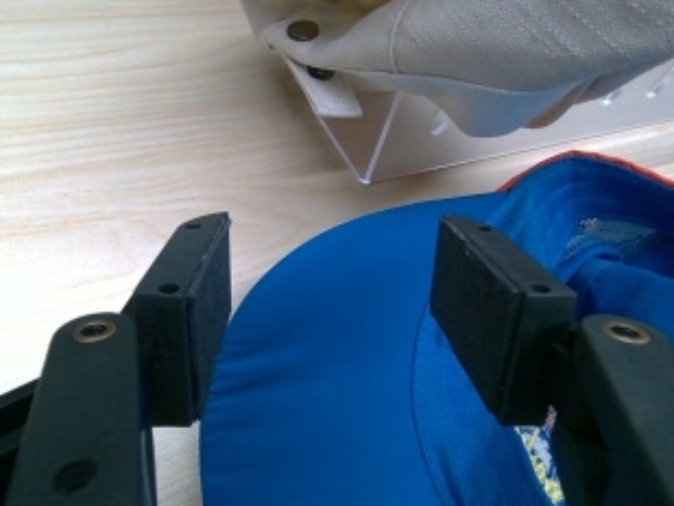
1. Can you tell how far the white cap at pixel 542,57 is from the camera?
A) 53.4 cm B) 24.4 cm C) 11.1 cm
C
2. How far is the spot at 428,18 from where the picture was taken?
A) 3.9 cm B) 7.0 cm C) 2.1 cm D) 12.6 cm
D
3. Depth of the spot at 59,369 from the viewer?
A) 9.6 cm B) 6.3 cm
B
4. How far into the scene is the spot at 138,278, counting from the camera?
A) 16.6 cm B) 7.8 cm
A
